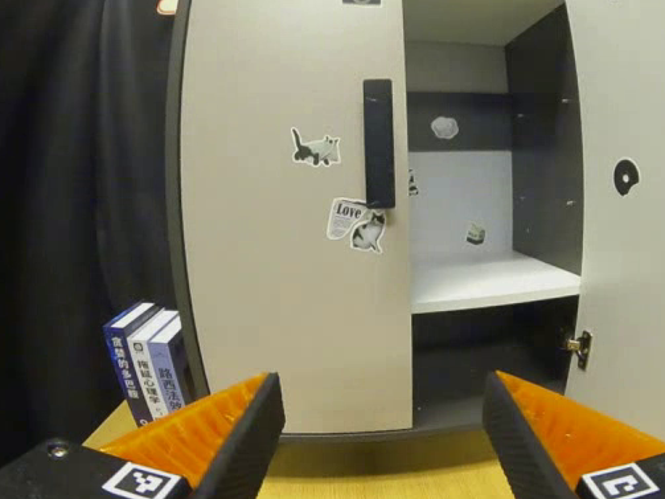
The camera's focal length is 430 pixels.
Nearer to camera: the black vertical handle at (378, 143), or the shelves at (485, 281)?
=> The closer one is the black vertical handle.
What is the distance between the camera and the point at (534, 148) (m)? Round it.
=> It's roughly 0.61 m from the lens.
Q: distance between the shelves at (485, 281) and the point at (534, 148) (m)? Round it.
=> I get 0.27 m.
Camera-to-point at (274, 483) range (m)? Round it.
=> 0.55 m.
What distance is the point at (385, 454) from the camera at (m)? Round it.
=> Somewhere near 0.61 m.
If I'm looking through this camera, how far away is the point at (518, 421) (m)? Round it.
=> Around 0.11 m.
